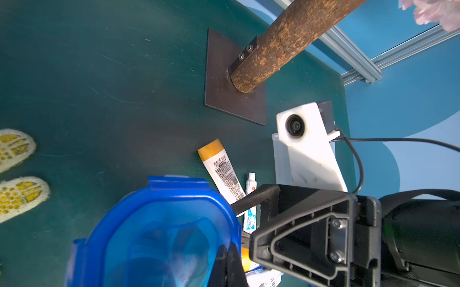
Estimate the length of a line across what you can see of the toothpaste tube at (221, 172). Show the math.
True span ≈ 3.5 cm
Edge pixels: (212, 178), (232, 167)
Apparent span = √((232 - 212)² + (178 - 167)²) = 23 px
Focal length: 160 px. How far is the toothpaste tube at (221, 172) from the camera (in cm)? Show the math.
Distance from the camera = focal length · true span / apparent span = 160 · 3.5 / 23 = 24.3 cm
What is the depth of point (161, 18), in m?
0.239
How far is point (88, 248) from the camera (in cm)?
6.9
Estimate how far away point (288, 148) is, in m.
0.146
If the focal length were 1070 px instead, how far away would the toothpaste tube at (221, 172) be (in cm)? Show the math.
Distance from the camera = focal length · true span / apparent span = 1070 · 3.5 / 23 = 162.8 cm
